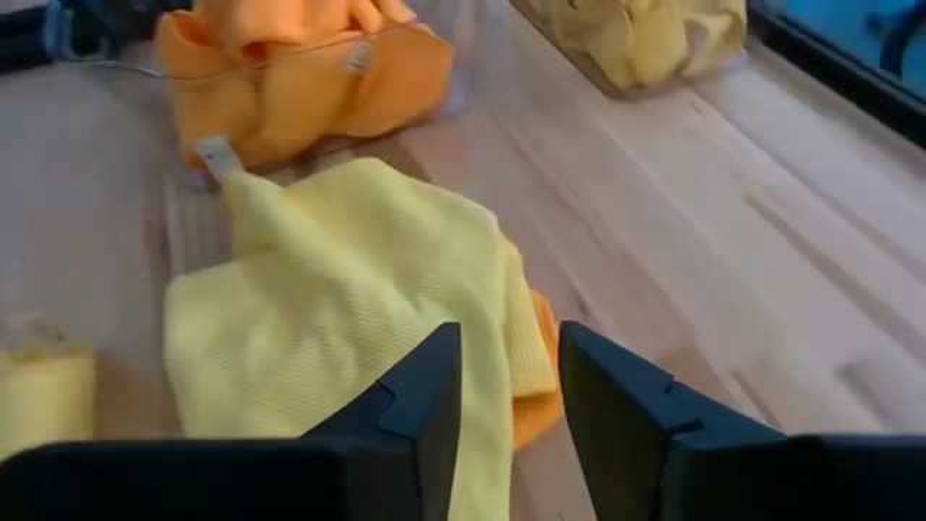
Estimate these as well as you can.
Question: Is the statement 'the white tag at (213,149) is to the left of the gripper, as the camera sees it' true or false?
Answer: true

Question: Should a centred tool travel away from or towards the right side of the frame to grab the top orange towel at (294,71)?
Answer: away from

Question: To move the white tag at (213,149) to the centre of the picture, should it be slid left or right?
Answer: right

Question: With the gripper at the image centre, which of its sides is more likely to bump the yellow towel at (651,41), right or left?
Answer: right

